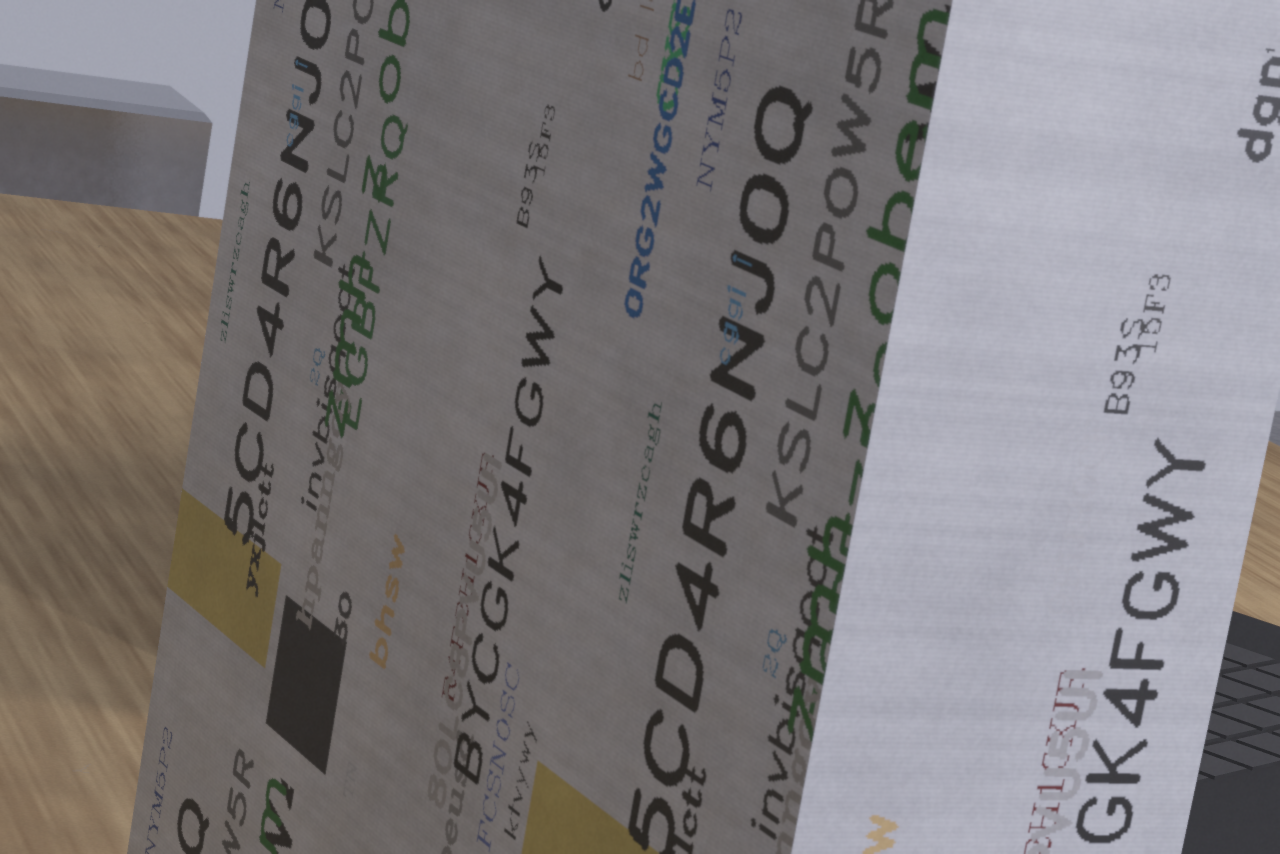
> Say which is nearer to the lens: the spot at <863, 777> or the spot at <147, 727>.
The spot at <863, 777>.
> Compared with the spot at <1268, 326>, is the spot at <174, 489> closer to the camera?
No.
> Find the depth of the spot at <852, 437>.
0.414m.
